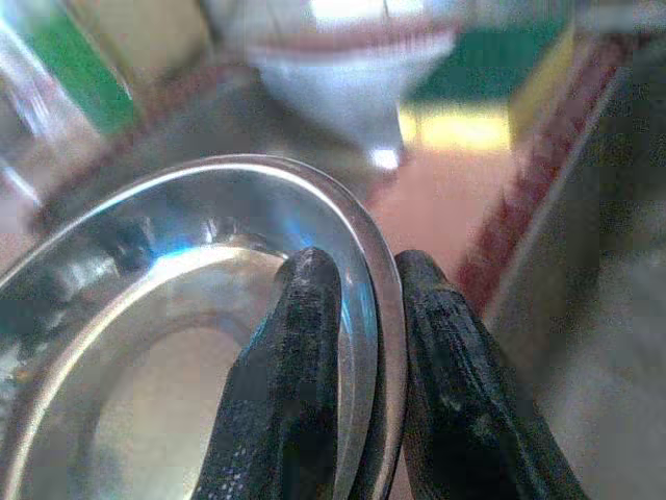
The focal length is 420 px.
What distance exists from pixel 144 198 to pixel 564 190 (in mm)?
189

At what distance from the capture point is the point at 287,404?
0.058m

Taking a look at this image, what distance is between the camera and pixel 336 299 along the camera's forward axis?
0.079 meters

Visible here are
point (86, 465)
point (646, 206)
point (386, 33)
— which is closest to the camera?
point (86, 465)

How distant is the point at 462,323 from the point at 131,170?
52.0 cm

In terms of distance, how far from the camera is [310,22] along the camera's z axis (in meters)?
0.544

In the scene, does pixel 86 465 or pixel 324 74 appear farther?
pixel 324 74

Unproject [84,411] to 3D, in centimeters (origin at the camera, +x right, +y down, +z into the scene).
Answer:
(-9.1, 6.2, 15.4)

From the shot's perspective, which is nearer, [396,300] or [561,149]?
[396,300]

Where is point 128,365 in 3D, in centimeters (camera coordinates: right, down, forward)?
(-7.9, 4.6, 16.2)

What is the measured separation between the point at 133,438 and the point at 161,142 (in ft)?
1.503

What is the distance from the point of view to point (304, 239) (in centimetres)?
14.2

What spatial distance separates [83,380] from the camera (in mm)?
162

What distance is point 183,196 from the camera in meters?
0.162

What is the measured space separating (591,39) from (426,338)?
0.257 metres

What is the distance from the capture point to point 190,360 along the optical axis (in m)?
0.152

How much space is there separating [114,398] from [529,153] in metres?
0.210

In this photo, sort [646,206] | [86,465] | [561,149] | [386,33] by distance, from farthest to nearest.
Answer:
[386,33], [646,206], [561,149], [86,465]

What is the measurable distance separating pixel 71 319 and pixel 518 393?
0.174 meters

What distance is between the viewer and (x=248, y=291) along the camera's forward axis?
0.158 meters

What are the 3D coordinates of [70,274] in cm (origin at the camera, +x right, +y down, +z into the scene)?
(-10.7, 1.2, 17.0)

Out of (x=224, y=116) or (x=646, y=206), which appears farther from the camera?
(x=224, y=116)

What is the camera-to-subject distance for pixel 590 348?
237 mm
